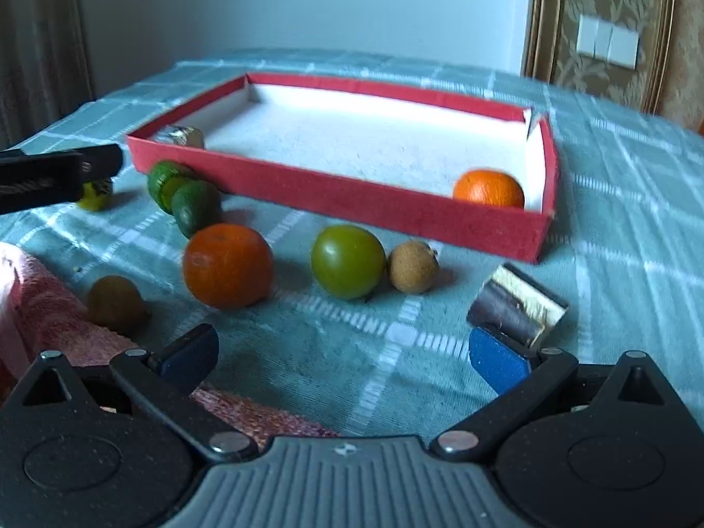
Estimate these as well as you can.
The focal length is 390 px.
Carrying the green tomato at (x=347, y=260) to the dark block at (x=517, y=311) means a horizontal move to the right in the frame.
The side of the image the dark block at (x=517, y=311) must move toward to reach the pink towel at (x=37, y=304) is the left.
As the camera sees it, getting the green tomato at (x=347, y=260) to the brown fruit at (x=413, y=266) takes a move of 3 centimetres right, 0 centimetres down and 1 centimetre forward.
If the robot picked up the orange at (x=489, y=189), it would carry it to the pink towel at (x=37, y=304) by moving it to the left in the frame.
